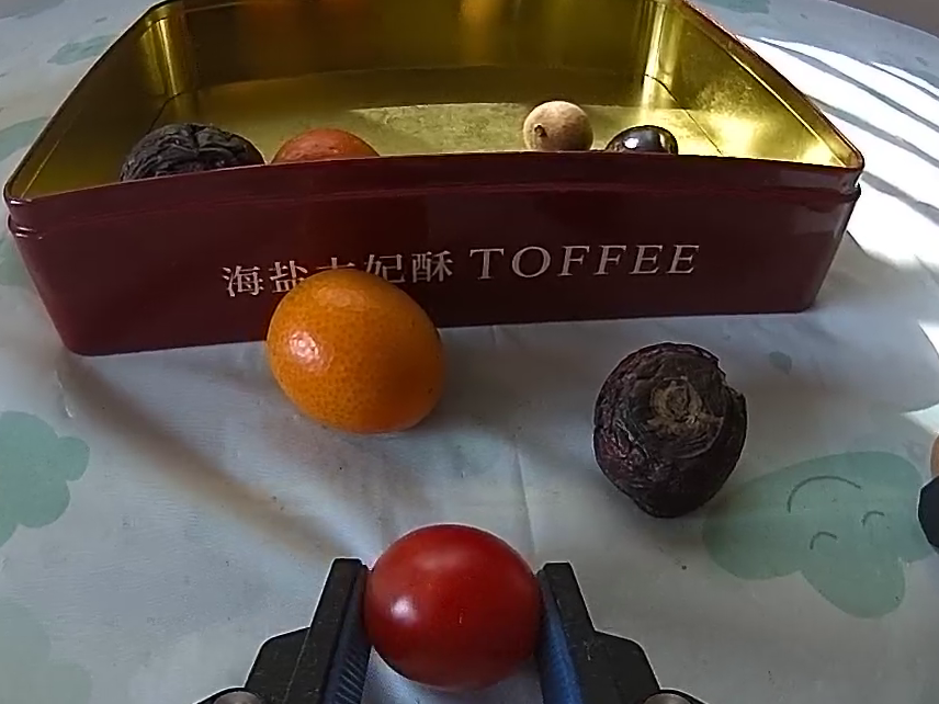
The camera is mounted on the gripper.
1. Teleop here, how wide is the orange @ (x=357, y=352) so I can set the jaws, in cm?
roughly 3.9 cm
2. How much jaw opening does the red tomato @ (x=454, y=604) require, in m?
roughly 0.029 m
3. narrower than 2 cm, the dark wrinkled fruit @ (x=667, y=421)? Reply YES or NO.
NO
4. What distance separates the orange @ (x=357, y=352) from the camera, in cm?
roughly 13.5 cm
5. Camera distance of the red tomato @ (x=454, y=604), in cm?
roughly 10.1 cm
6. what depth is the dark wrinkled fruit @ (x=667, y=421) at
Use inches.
roughly 5.3 in
